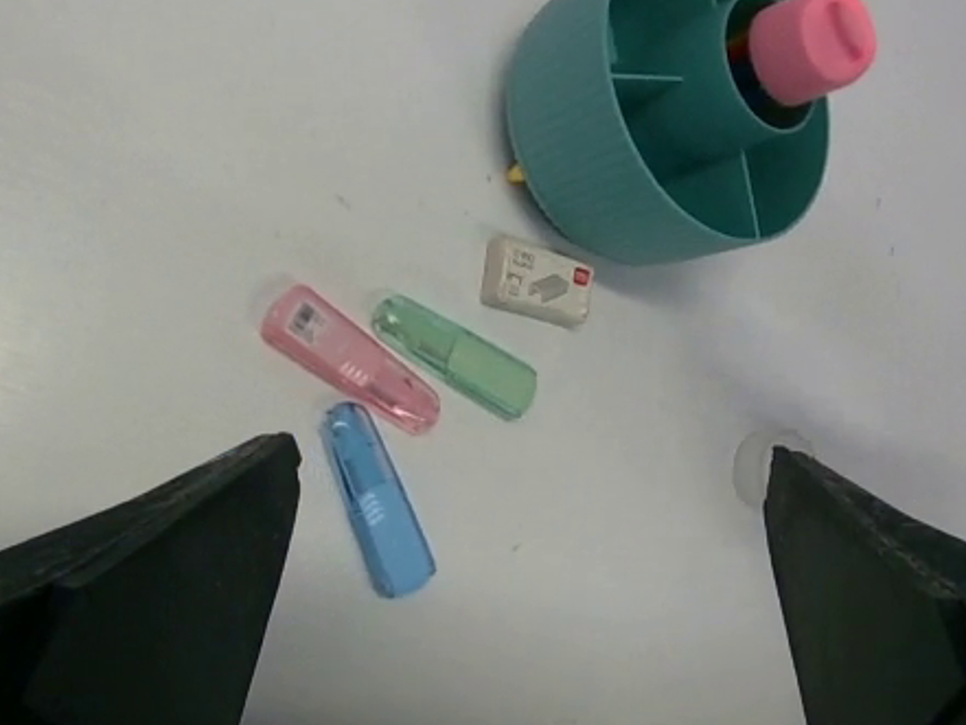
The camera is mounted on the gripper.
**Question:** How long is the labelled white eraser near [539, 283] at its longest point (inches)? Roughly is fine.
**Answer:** roughly 2 in

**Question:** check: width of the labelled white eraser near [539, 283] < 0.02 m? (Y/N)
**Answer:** N

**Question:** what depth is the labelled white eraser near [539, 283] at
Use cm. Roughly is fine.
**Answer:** roughly 41 cm

